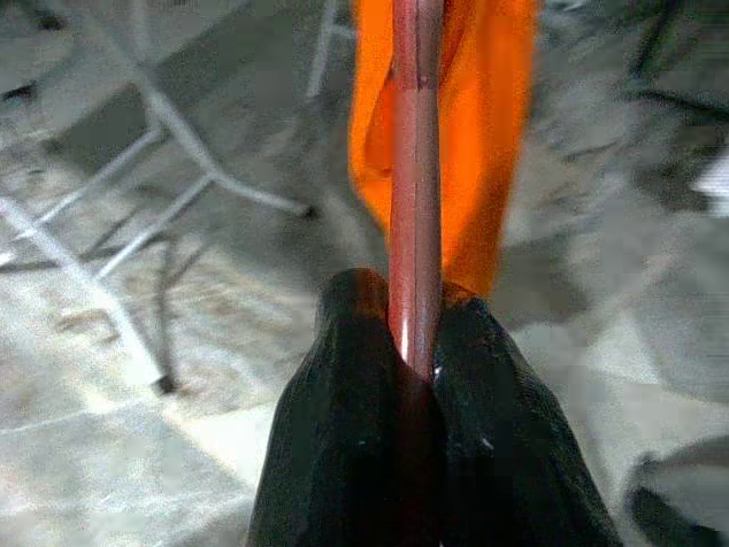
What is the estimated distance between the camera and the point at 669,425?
0.820 m

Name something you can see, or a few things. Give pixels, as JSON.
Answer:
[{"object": "orange cloth", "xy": [482, 125]}]

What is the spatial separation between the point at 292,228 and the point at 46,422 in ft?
1.949

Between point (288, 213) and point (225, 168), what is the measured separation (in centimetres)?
22.6

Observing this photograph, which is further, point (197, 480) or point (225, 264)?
point (225, 264)

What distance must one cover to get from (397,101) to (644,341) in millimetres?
998

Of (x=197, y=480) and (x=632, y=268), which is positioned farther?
(x=632, y=268)

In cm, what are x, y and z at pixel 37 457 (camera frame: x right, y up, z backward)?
(-57.1, -32.2, -81.4)

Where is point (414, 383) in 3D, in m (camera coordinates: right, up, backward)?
(0.007, -0.016, -0.069)

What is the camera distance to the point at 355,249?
1012 mm

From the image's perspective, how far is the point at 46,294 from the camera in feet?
3.214

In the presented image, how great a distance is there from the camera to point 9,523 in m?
0.764

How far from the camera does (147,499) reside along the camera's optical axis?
2.523 feet

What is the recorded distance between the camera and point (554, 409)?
0.064 meters

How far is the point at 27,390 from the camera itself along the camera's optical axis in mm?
877

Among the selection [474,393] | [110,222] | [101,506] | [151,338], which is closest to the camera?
[474,393]

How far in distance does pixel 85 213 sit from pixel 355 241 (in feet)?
2.112

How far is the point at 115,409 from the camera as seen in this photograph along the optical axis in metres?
0.849
